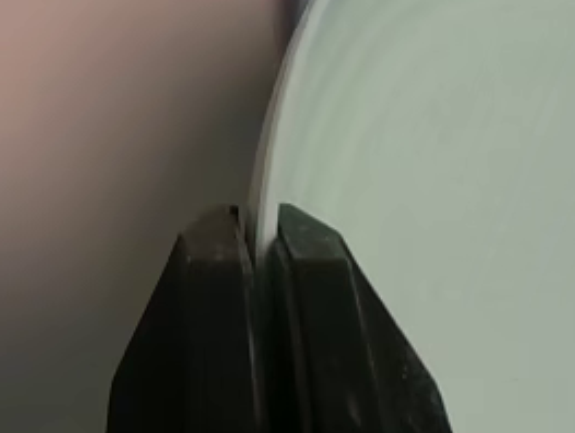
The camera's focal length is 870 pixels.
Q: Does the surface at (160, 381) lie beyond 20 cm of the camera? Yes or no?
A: No
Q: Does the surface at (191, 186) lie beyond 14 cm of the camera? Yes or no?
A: Yes
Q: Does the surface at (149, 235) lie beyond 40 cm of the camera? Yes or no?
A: No
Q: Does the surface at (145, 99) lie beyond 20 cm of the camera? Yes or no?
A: Yes
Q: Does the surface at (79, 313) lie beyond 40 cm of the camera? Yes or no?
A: No
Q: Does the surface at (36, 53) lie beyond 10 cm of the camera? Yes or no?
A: Yes
